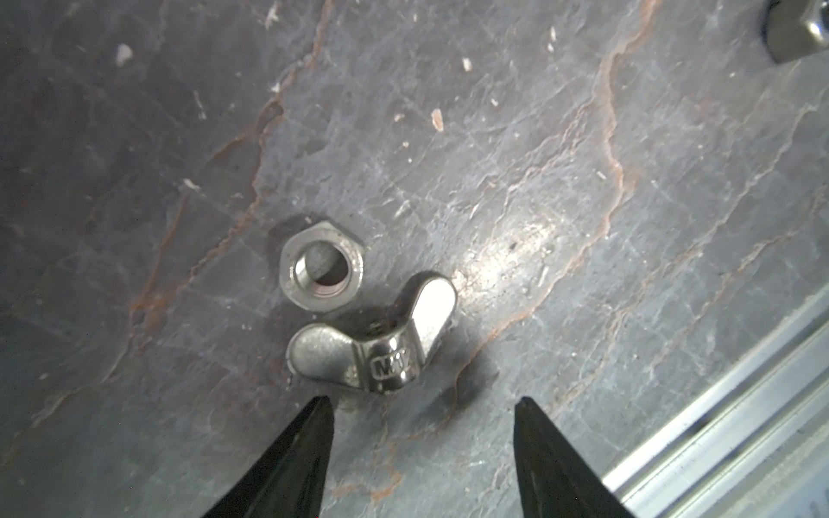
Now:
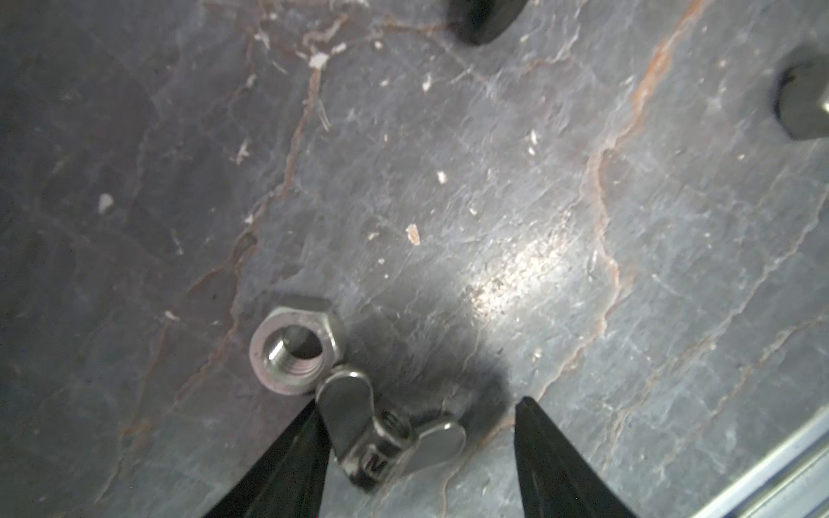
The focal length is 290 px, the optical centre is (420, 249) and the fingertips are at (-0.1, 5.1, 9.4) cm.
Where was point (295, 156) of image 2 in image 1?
[325, 26]
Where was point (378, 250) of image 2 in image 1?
[403, 133]
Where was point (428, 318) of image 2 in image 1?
[448, 206]
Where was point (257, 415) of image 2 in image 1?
[275, 296]
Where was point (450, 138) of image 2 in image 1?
[476, 25]
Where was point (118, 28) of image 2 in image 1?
out of view
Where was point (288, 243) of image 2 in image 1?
[314, 117]
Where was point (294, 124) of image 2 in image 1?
out of view
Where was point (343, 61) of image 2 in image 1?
out of view
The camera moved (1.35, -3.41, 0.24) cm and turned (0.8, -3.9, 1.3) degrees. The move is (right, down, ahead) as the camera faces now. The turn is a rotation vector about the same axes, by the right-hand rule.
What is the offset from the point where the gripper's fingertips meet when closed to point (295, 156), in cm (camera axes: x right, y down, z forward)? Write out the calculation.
Same point in image 1: (325, 26)
Lens distortion: small
Without the rotation = (325, 26) rotated by (-0.8, 3.9, -1.3) degrees = (342, 39)
Parallax in y = 39 - 156 = -117 px
Pixels from centre = 39 - 249 = -210 px
Depth = (focal length * move down - pixels from centre * move ahead) / parallax = (290 * (-3.41) - (-210) * 0.24) / (-117) = (-988.9 - (-50.4)) / (-117) = -938.5 / (-117) = 8.0 cm
Right of the camera: about -3.5 cm
Down from the camera: about -2.4 cm
From the fingertips = (right, down, depth) - fingertips = (-3.5, -2.4, 8.0) - (-0.1, 5.1, 9.4) = (-3.4, -7.5, -1.4) cm
Is that point where the fingertips would close? no
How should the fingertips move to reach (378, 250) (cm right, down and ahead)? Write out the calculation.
Same point in image 1: (403, 133)
Lens distortion: small
Without the rotation = (403, 133) rotated by (-0.8, 3.9, -1.3) degrees = (420, 138)
Parallax in y = 138 - 250 = -112 px
Pixels from centre = 138 - 249 = -111 px
Depth = (focal length * move down - pixels from centre * move ahead) / parallax = (290 * (-3.41) - (-111) * 0.24) / (-112) = (-988.9 - (-26.64)) / (-112) = -962.26 / (-112) = 8.6 cm
Right of the camera = (x - centre x) * depth / focal length = (378 - 420) * 8.6 / 290 = -1.2 cm
Down from the camera = (y - centre y) * depth / focal length = (250 - 249) * 8.6 / 290 = 0.0 cm
From the fingertips = (right, down, depth) - fingertips = (-1.2, 0.0, 8.6) - (-0.1, 5.1, 9.4) = (-1.1, -5.1, -0.8) cm
Is that point where the fingertips would close? no
